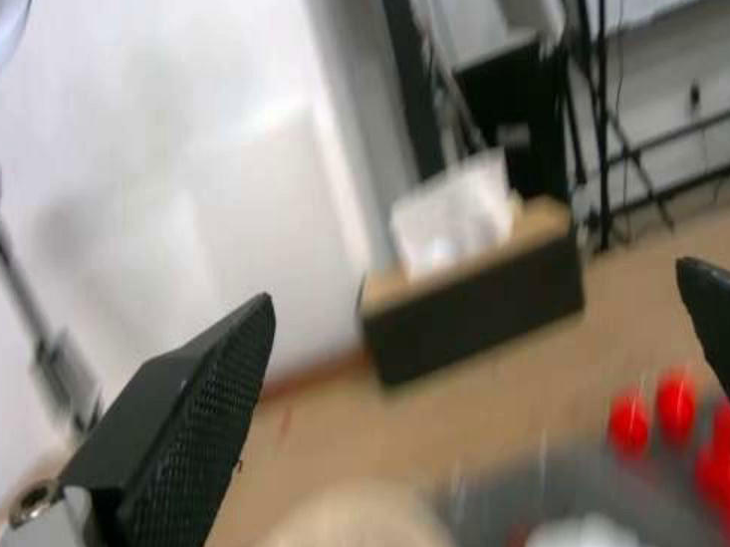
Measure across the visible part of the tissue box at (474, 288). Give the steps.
True size ≈ 23.4 cm
Edges: (364, 334), (576, 247)
Apparent size = √((576 - 364)² + (334 - 247)²) = 229 px
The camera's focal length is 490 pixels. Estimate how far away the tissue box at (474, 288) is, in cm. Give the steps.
Distance = focal length · true size / apparent size = 490 · 23.4 / 229 = 50.1 cm
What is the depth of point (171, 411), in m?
0.08
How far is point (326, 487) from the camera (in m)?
0.47
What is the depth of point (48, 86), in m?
0.53
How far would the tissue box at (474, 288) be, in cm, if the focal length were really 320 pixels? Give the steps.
Distance = focal length · true size / apparent size = 320 · 23.4 / 229 = 32.7 cm
